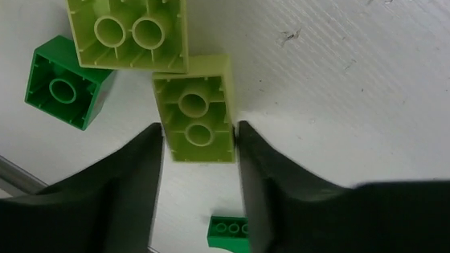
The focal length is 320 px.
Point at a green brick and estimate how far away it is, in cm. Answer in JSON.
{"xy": [65, 91], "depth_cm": 14.8}
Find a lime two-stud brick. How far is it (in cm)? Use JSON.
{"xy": [194, 116], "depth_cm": 13.3}
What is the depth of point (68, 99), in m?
0.145
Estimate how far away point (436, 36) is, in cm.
12.6
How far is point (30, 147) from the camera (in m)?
0.199
